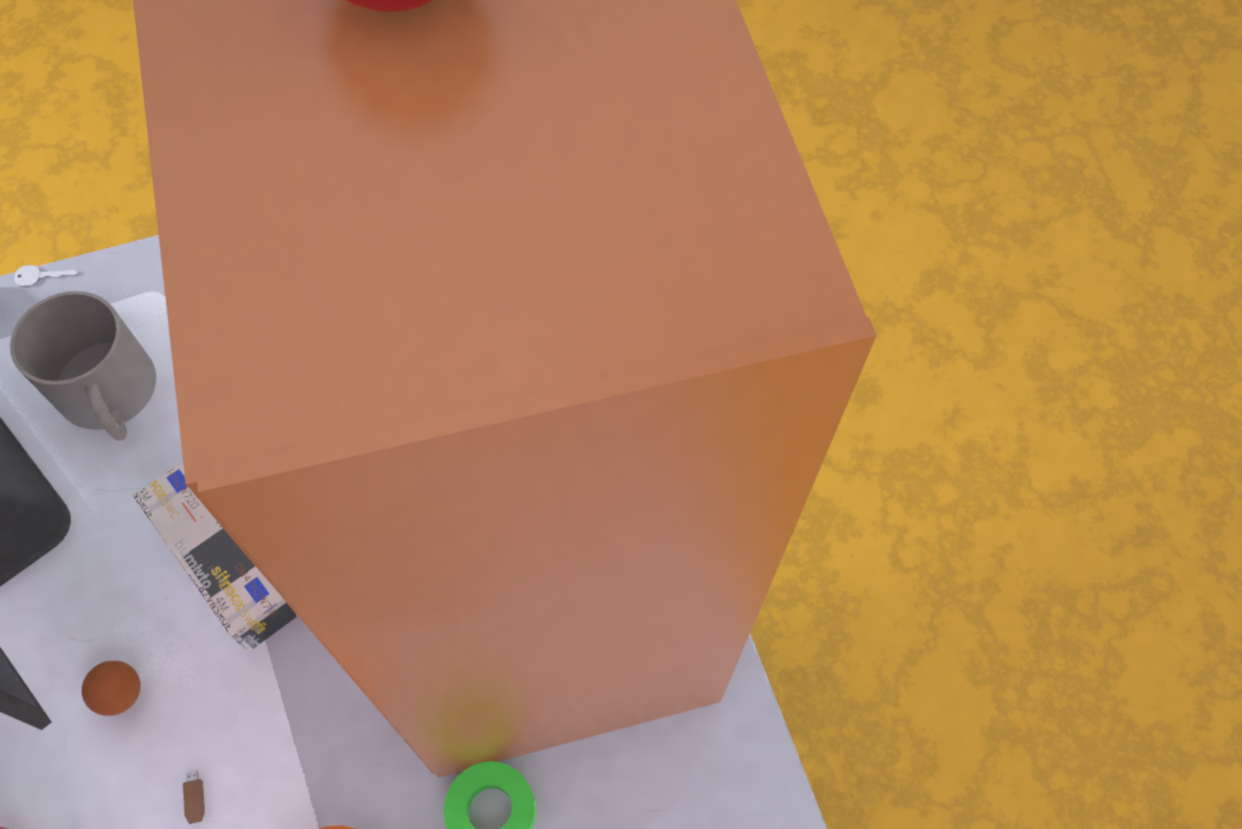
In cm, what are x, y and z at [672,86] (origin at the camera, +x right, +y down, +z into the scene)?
(1.9, -11.8, 41.5)

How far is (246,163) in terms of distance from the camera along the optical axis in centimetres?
39.8

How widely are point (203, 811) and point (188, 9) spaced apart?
0.60 m

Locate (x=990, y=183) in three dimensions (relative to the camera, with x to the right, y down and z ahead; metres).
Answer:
(0.596, -0.372, 1.863)

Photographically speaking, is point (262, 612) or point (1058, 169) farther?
point (1058, 169)

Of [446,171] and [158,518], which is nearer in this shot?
[446,171]

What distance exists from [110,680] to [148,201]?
119.1cm

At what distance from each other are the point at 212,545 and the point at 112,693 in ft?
0.41

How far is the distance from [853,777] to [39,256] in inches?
55.81

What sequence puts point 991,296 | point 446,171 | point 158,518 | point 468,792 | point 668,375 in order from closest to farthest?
1. point 668,375
2. point 446,171
3. point 468,792
4. point 158,518
5. point 991,296

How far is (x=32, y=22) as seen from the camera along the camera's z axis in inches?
78.21

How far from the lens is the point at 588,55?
0.42 meters

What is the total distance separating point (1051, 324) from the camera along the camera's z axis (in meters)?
1.75

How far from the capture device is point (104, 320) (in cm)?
95.6

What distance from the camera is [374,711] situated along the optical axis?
86.2 centimetres

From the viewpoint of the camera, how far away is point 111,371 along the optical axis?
0.91m

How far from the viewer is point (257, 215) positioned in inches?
15.31
